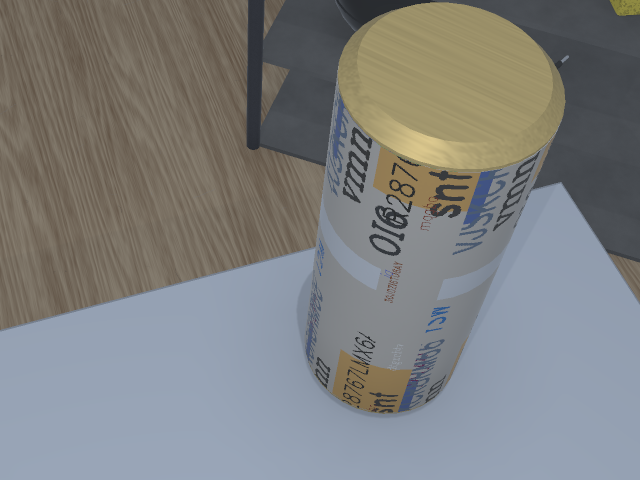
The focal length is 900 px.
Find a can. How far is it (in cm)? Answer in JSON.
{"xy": [422, 195], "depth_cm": 20.2}
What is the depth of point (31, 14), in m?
1.38
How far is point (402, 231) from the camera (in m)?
0.21
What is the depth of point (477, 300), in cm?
25.1
